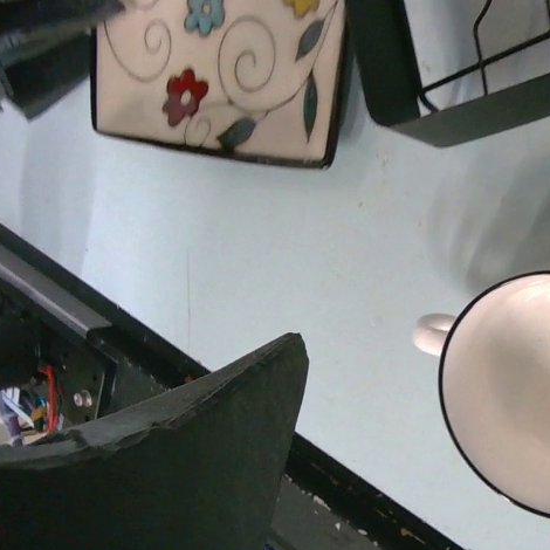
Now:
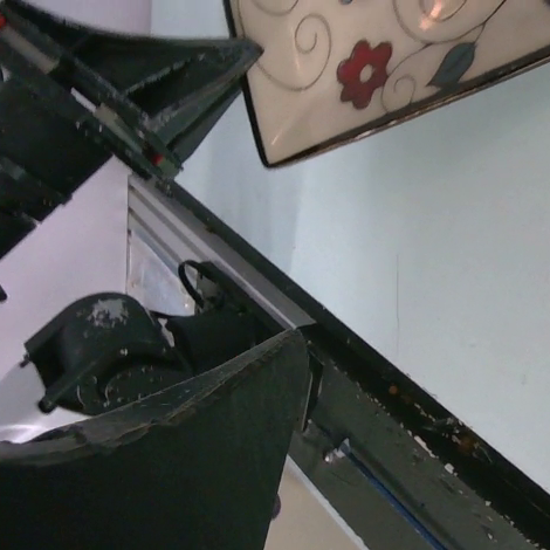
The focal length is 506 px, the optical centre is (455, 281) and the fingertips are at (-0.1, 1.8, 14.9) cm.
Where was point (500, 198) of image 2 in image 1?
[272, 202]
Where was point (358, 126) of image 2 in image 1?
[164, 142]
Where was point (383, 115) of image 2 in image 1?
[181, 143]
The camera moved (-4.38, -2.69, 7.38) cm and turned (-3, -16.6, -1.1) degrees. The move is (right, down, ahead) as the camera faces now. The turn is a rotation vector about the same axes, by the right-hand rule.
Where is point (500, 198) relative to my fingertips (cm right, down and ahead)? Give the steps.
Same point in image 1: (272, 202)
Lens distortion: small
With the camera's turn undone = (272, 202) rotated by (3, 16.6, 1.1) degrees = (427, 178)
Disparity in x = 427 - 500 = -73 px
Pixels from centre = 427 - 455 = -28 px
Depth = (focal length × move right - pixels from centre × move ahead) / disparity = (506 × (-4.38) - (-28) × 7.38) / (-73) = (-2216.28 - (-206.64)) / (-73) = -2009.64 / (-73) = 27.5 cm
Right of the camera = (x - centre x) × depth / focal length = (500 - 455) × 27.5 / 506 = 2.4 cm
Down from the camera = (y - centre y) × depth / focal length = (198 - 281) × 27.5 / 506 = -4.5 cm
Offset = (right, down, depth) - fingertips = (2.4, -4.5, 27.5) - (-0.1, 1.8, 14.9) = (2.5, -6.3, 12.6) cm
Would closing now pinch that exact spot? no
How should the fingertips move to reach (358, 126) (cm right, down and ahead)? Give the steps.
Same point in image 1: (164, 142)
Lens distortion: too large to triangulate
Estimated depth ≈ 28.1 cm
Right of the camera = (x - centre x) × depth / focal length = (358 - 455) × 28.1 / 506 = -5.4 cm
Down from the camera = (y - centre y) × depth / focal length = (126 - 281) × 28.1 / 506 = -8.6 cm
Offset = (right, down, depth) - fingertips = (-5.4, -8.6, 28.1) - (-0.1, 1.8, 14.9) = (-5.3, -10.4, 13.2) cm
Would closing now pinch that exact spot? no
